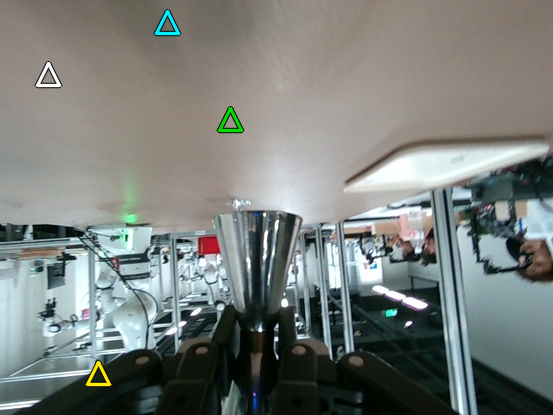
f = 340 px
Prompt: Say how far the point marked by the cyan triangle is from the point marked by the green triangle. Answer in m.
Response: 0.137 m

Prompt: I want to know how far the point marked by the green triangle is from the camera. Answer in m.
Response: 0.305 m

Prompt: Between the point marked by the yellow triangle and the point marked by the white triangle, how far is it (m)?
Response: 0.193 m

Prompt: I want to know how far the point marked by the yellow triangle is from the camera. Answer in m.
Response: 0.104 m

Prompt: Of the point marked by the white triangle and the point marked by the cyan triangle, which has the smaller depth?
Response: The point marked by the cyan triangle

